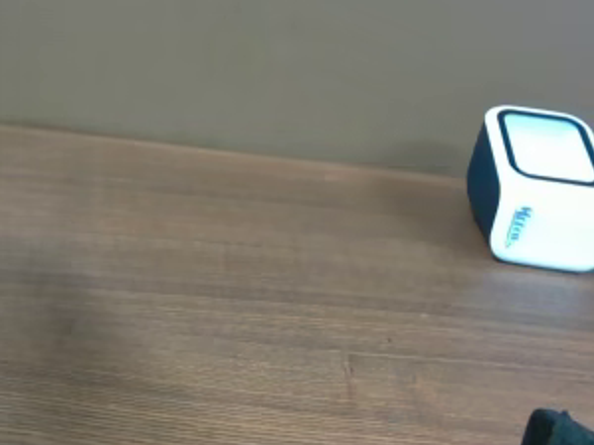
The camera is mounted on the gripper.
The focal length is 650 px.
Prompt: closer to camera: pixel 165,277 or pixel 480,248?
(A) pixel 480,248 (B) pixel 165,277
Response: B

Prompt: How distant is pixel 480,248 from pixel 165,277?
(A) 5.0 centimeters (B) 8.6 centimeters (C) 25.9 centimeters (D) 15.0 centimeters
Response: C

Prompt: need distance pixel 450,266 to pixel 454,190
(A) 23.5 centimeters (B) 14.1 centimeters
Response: B

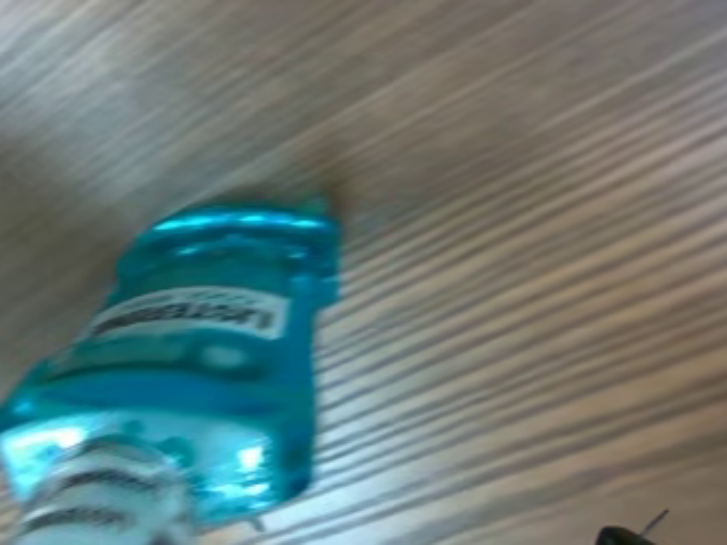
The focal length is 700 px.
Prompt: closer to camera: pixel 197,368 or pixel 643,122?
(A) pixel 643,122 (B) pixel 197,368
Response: B

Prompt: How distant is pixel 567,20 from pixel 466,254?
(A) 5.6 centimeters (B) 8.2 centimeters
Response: B

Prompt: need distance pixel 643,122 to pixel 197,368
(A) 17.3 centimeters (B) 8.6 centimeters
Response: A

